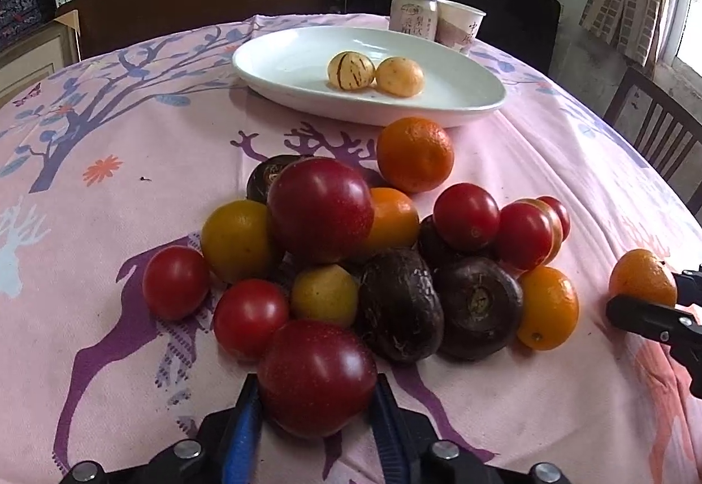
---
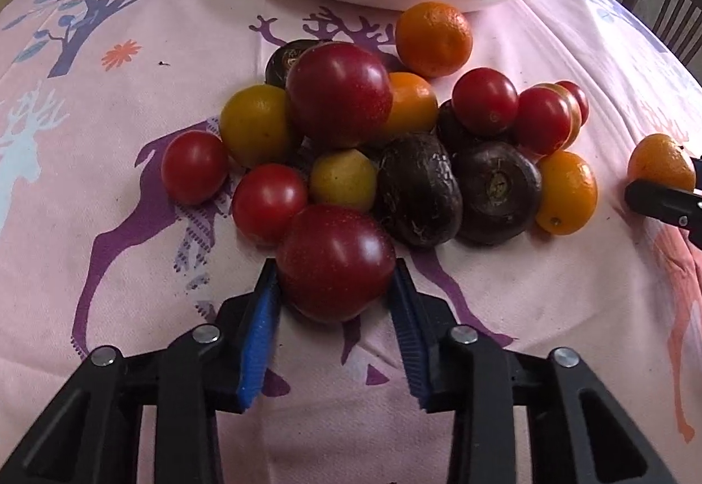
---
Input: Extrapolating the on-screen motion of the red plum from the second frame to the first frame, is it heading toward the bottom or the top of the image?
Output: the bottom
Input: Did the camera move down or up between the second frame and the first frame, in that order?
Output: up
